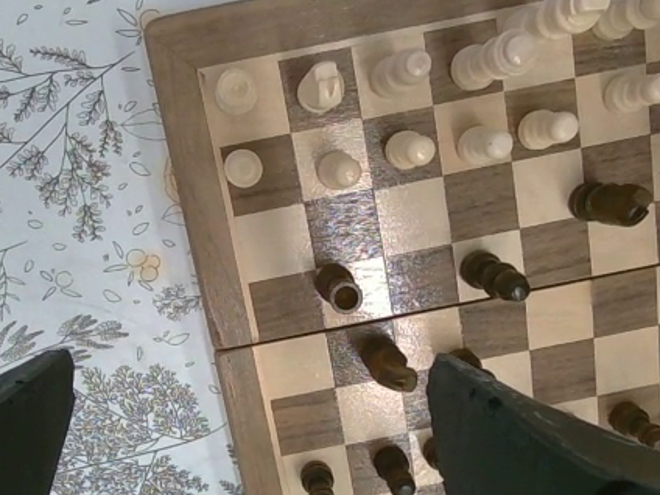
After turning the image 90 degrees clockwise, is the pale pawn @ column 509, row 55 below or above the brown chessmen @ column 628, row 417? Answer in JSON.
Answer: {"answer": "above"}
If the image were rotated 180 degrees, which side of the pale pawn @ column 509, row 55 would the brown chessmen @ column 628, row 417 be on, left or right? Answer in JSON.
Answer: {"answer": "left"}
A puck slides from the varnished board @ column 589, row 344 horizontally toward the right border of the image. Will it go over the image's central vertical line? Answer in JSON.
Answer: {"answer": "no"}
